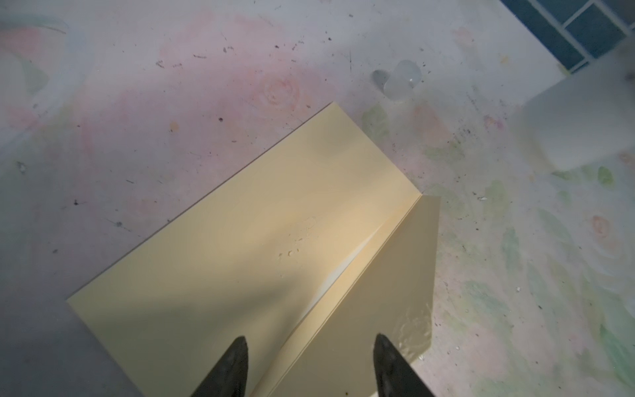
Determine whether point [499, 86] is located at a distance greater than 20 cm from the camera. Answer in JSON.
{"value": true}
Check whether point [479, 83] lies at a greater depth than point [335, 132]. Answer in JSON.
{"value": true}
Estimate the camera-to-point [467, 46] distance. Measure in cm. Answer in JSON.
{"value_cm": 29.3}
